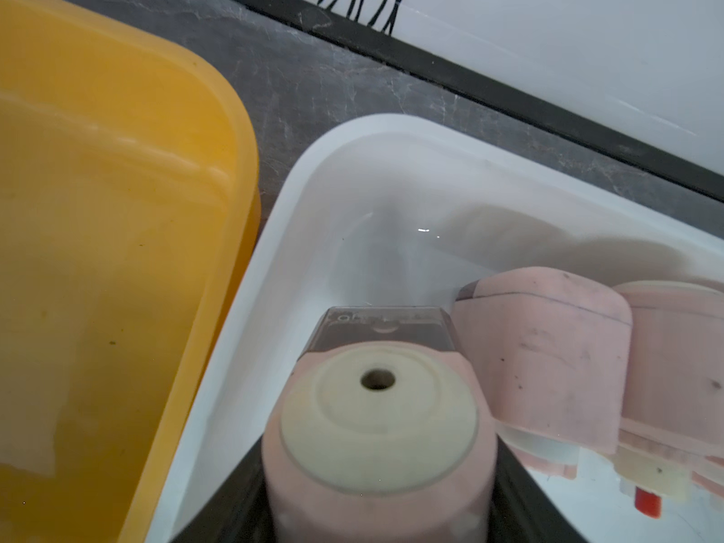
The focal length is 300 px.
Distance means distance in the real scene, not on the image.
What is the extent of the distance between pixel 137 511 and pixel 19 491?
0.387 feet

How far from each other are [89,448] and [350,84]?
25.3 centimetres

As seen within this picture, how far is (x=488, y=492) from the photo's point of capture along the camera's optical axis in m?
0.063

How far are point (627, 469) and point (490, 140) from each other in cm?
19.4

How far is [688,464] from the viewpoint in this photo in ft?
0.385

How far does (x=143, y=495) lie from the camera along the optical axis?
10.7 cm

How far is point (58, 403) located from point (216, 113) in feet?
0.545

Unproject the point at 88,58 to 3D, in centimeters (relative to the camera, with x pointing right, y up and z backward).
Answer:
(-11.5, 8.4, -13.4)

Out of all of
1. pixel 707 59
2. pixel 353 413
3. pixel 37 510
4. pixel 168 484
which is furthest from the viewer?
pixel 707 59

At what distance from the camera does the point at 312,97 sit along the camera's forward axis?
0.681ft

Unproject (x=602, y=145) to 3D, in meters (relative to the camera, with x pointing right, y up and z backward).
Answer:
(0.203, 0.099, -0.243)

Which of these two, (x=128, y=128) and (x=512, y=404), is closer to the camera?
(x=512, y=404)

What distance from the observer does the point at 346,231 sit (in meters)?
0.186

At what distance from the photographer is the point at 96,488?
167 millimetres

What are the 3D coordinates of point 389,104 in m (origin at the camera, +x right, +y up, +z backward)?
(0.020, 0.109, -0.212)

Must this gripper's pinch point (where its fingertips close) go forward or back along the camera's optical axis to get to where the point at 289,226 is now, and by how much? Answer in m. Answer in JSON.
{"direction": "forward", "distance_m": 0.028}

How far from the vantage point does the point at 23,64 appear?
152 millimetres

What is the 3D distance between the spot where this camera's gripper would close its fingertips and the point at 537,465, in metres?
0.074

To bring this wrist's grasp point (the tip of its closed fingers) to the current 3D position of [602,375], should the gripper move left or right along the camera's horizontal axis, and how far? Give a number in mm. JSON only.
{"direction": "right", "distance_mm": 90}

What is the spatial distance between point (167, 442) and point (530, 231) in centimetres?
18.8

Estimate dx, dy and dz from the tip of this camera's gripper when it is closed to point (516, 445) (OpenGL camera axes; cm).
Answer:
(5.7, -1.6, -2.5)

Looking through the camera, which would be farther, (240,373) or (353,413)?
(240,373)

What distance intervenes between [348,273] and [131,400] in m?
0.134

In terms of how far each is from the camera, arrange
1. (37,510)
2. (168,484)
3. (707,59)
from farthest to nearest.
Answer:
(707,59)
(37,510)
(168,484)

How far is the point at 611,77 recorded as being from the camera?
0.704 ft

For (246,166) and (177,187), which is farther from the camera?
(177,187)

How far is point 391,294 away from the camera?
7.44 inches
